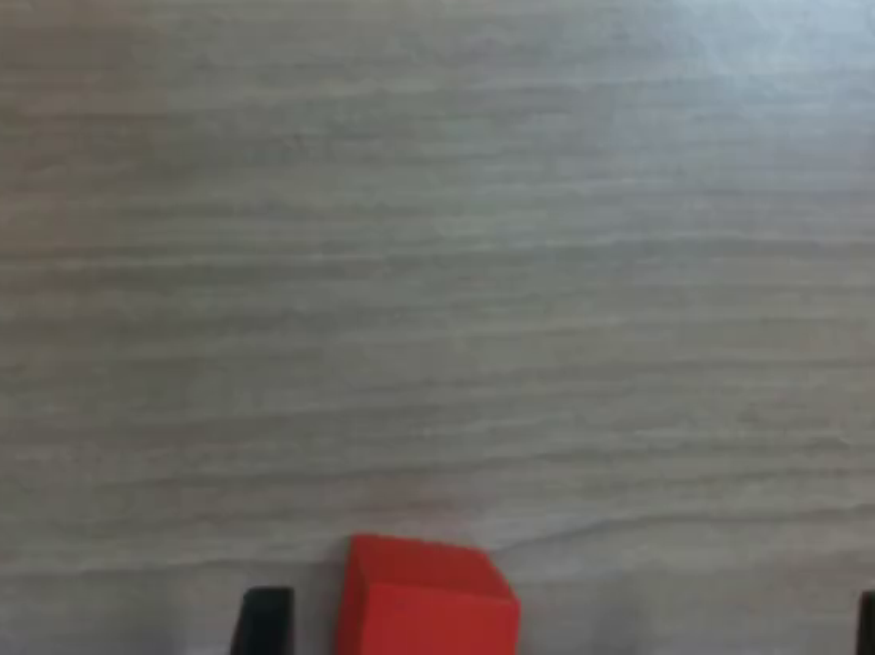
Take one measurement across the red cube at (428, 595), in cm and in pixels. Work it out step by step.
Real size ≈ 3.0 cm
Opposite edges: (343, 595), (514, 595)
Size in pixels = 514 - 343 = 171 px
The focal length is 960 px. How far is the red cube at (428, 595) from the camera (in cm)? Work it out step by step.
Distance from the camera = focal length * real size / size in pixels = 960 * 3.0 / 171 = 16.8 cm
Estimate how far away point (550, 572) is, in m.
0.184
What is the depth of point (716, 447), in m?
0.186
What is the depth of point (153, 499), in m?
0.175
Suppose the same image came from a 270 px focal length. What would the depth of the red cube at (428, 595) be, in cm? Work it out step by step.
Distance from the camera = focal length * real size / size in pixels = 270 * 3.0 / 171 = 4.7 cm
